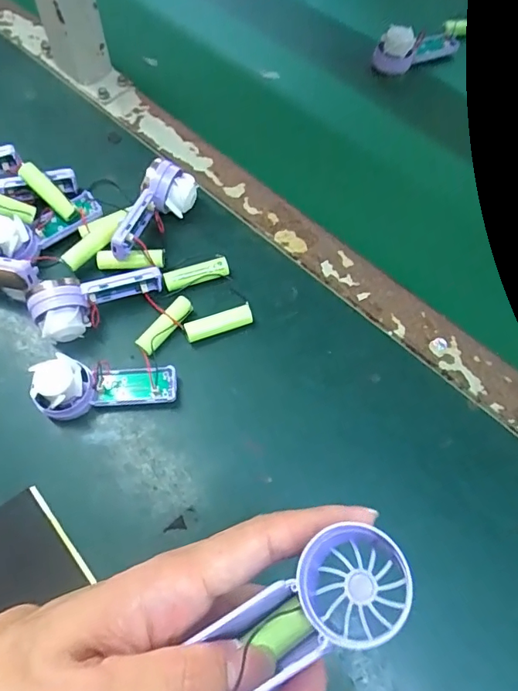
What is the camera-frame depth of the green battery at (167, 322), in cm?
36.2
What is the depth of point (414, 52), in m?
0.478
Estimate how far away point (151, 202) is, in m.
0.367
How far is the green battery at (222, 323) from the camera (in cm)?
36.5
